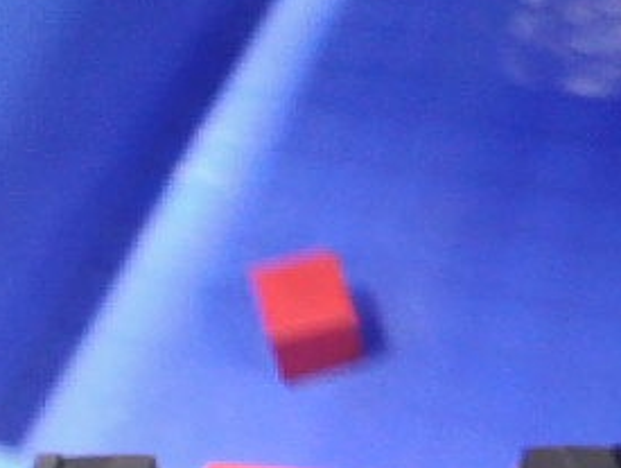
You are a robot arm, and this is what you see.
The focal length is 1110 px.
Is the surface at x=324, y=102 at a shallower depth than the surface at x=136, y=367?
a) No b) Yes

a) No

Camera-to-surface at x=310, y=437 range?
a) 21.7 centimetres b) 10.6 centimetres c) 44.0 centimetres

c) 44.0 centimetres

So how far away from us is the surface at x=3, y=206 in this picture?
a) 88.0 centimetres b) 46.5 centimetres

b) 46.5 centimetres

